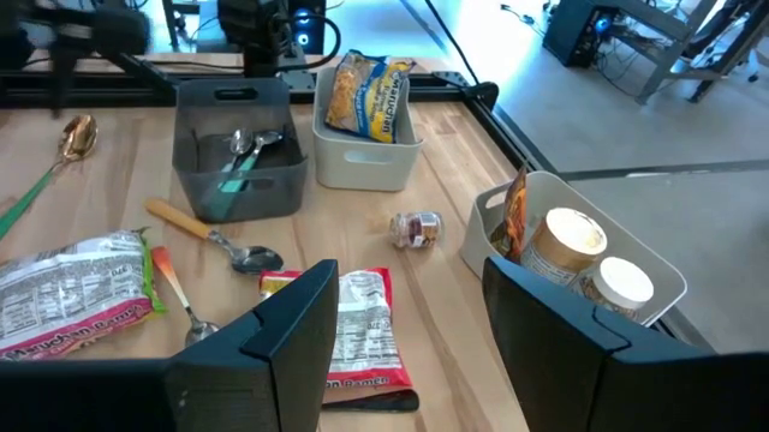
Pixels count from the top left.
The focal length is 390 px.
If we only count the gripper's forward direction, how far is the teal-handled utensil at pixel [230, 184] from the fingertips? Reply in plain English.
Close to 0.297 meters.
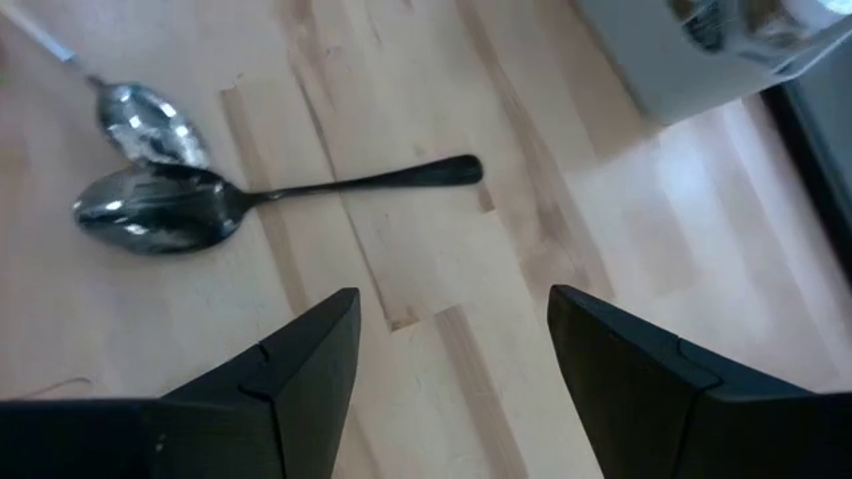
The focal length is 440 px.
If we only count the gripper's forward direction, how far is the dark spoon at pixel [175, 212] from the fingertips? Reply in plain English.
Close to 0.089 meters.
